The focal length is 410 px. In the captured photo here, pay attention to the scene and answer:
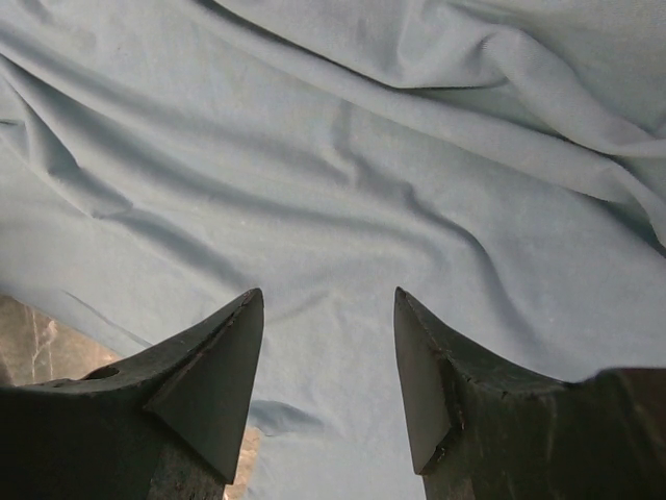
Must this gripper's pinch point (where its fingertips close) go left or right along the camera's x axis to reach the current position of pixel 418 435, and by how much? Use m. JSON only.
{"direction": "right", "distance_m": 0.024}

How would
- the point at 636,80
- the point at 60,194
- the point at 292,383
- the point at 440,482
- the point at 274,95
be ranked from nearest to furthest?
the point at 440,482 < the point at 636,80 < the point at 274,95 < the point at 292,383 < the point at 60,194

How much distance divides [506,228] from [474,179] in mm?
31

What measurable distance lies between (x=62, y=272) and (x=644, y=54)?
452 millimetres

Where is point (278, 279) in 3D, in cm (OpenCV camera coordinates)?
(-4.3, 2.2, 28.3)

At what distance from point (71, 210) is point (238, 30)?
22.4 centimetres

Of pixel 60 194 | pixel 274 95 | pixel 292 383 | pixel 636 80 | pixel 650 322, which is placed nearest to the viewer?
pixel 636 80

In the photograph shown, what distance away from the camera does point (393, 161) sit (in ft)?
0.76

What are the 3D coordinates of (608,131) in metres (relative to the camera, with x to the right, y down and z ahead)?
(0.123, -0.053, 0.186)

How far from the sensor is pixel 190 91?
270 mm

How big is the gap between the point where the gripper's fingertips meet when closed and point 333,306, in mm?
124

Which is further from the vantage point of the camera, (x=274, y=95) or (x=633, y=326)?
(x=274, y=95)

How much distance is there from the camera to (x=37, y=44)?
312mm

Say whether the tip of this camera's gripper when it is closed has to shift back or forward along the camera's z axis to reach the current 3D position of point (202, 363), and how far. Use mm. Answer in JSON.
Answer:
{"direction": "back", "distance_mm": 64}

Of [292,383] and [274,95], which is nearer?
[274,95]

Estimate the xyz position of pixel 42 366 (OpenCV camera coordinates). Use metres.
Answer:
(-0.324, 0.128, 0.438)

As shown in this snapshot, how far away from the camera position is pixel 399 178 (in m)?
0.23

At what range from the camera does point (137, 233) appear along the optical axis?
0.33 meters

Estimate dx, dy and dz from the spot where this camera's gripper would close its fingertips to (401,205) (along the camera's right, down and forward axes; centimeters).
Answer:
(4.0, -4.3, 8.6)

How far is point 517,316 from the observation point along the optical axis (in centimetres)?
22.6

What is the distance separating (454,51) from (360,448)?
264 mm

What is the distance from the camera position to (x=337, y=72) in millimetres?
227

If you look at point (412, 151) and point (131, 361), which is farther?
point (412, 151)

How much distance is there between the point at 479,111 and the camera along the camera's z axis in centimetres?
20.6

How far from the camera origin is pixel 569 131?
192 mm

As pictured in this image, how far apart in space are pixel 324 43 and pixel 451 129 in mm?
86

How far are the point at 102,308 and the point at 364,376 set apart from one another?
25.2 centimetres
